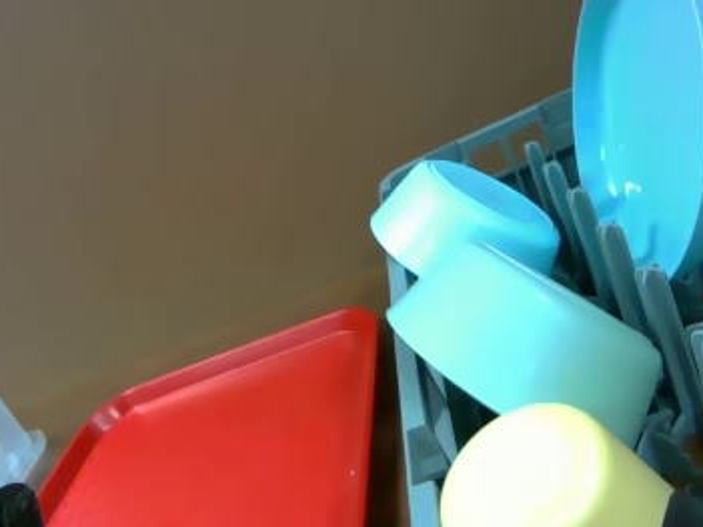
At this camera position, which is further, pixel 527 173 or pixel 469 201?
pixel 527 173

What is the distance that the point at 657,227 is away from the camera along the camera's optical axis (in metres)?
0.37

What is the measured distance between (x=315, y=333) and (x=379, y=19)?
0.884 feet

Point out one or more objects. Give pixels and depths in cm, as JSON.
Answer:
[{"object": "bowls", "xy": [521, 321], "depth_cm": 23.2}]

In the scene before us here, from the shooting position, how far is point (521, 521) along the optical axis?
17.2 centimetres

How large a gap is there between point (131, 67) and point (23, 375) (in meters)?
0.39

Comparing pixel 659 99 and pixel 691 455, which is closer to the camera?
pixel 691 455

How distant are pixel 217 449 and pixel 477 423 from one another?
10.80 inches

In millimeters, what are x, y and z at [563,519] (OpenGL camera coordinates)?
(55, -66, -166)

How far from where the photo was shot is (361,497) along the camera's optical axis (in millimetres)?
346

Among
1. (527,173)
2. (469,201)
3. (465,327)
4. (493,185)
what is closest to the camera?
(465,327)

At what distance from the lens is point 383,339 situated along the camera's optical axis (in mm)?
495

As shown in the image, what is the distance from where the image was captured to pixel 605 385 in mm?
228

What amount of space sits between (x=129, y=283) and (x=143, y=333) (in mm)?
61

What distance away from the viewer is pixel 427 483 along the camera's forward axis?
214 millimetres

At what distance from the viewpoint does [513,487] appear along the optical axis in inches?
7.19

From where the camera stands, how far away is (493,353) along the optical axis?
0.23 m

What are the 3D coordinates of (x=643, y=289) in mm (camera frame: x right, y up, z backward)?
(126, -11, -278)
